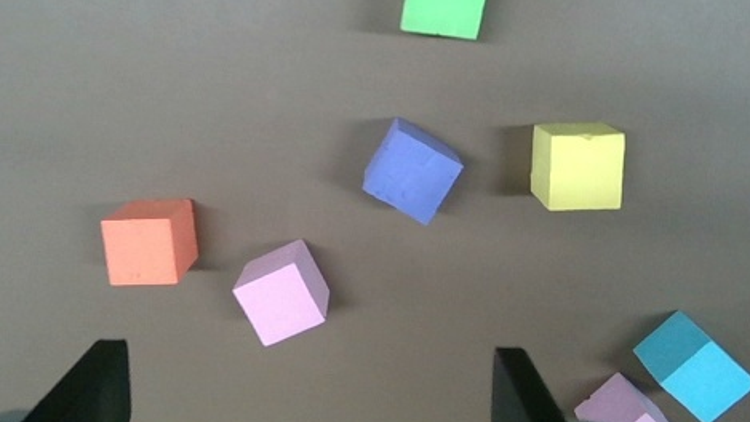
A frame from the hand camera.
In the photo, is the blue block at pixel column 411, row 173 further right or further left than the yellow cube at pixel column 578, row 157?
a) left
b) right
a) left
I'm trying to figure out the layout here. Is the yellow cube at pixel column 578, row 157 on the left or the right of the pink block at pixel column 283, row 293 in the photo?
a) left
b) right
b) right
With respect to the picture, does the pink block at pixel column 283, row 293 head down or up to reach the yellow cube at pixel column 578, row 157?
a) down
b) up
b) up
